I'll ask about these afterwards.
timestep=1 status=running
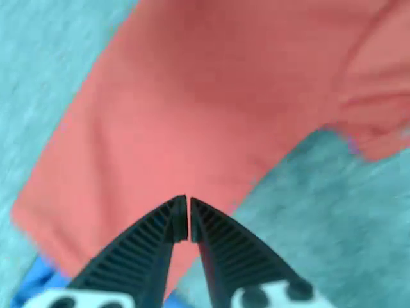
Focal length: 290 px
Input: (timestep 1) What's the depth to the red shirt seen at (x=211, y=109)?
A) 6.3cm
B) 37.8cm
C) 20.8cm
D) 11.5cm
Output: C)
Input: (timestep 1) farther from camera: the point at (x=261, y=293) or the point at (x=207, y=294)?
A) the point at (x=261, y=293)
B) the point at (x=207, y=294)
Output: B)
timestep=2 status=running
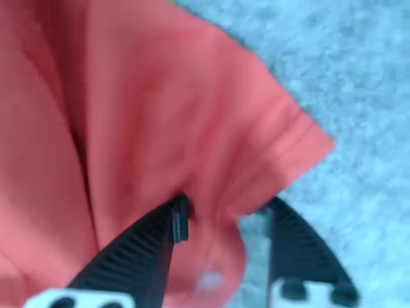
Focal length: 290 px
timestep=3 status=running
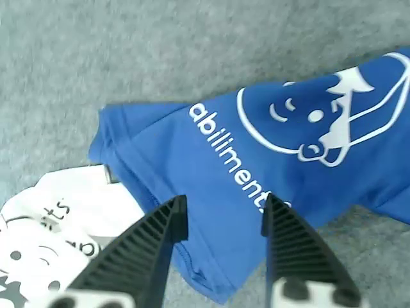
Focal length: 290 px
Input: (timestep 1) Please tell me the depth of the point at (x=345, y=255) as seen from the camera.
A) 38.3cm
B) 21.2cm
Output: B)
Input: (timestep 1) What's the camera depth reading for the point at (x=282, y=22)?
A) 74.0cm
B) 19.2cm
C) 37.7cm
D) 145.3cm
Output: B)
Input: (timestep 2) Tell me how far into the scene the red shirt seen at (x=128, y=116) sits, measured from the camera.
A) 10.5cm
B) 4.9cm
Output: A)
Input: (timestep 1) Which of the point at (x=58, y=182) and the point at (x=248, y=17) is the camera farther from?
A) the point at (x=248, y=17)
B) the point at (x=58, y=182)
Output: B)
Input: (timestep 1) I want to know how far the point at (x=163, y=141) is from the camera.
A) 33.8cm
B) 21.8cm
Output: B)
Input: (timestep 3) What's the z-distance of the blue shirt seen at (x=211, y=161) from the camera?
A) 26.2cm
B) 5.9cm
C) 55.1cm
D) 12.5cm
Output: A)
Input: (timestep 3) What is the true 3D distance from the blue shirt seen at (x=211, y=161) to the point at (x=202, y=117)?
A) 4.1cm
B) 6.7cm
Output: A)
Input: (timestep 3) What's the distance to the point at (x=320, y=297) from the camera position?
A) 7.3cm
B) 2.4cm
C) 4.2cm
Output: A)
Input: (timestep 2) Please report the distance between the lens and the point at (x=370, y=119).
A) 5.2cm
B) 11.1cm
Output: B)
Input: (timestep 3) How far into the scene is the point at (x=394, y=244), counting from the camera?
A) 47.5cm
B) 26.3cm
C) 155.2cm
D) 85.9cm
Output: B)
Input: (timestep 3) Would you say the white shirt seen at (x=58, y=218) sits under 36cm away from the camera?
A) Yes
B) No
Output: A)
